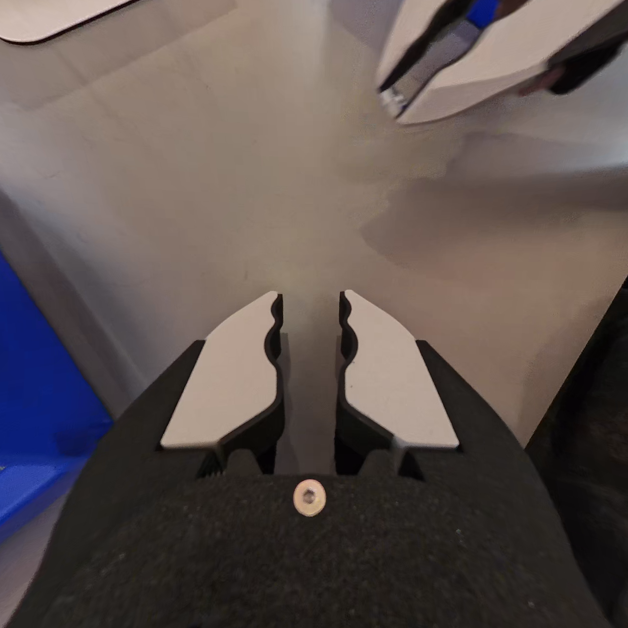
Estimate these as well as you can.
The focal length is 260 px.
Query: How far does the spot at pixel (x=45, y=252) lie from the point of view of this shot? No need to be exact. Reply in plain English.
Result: The spot at pixel (x=45, y=252) sits about 17cm away.
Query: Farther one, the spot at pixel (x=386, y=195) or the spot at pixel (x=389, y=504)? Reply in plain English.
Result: The spot at pixel (x=386, y=195) is the farther one.
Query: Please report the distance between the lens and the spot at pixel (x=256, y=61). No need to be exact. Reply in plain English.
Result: Depth: 24cm.
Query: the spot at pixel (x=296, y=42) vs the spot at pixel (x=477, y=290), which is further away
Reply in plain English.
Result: The spot at pixel (x=296, y=42) lies farther out.
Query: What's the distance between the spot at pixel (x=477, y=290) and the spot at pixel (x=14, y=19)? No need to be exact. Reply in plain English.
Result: approx 45cm
